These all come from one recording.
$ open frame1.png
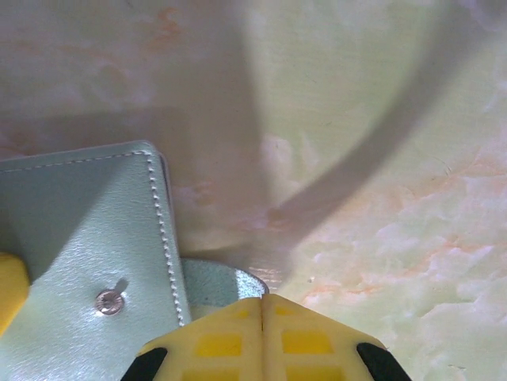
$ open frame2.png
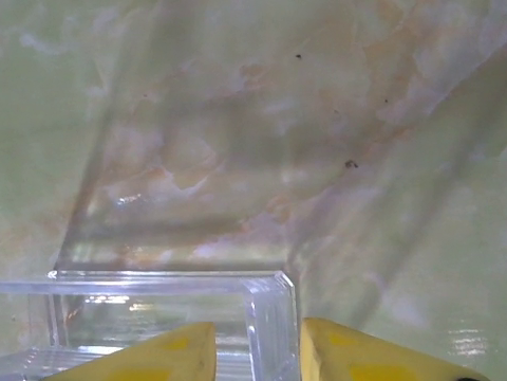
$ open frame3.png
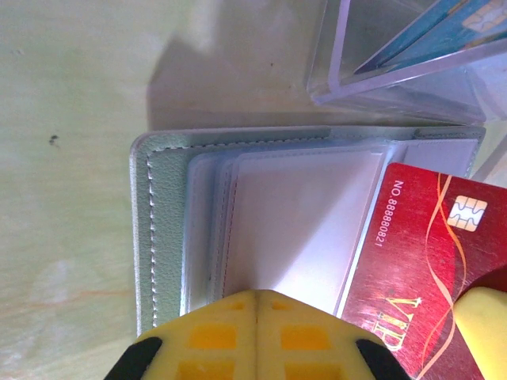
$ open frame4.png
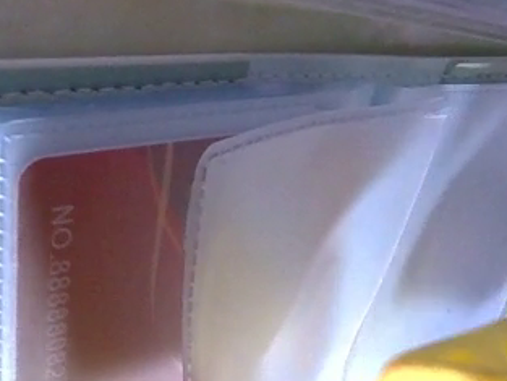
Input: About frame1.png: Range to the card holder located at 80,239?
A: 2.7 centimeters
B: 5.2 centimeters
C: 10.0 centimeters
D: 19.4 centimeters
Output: C
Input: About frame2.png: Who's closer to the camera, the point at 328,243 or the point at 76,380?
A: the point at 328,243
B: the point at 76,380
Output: B
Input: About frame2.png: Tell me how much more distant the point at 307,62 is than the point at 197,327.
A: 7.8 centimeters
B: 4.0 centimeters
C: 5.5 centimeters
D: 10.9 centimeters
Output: C
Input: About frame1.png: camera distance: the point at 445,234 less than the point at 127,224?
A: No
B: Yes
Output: A
